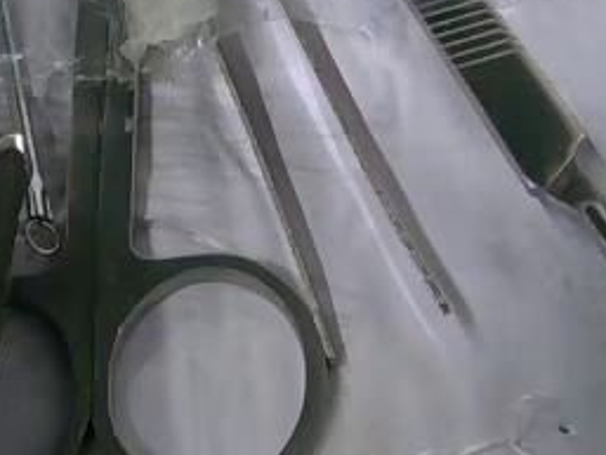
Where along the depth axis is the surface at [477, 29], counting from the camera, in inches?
4.5 inches, roughly.
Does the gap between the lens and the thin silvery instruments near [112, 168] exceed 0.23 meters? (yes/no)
No
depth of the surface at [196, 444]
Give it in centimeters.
Approximately 9.0 centimeters.
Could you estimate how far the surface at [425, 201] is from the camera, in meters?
Maybe 0.104 meters.
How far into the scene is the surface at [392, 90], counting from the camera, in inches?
Roughly 4.4 inches from the viewpoint.
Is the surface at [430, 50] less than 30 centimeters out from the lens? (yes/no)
Yes
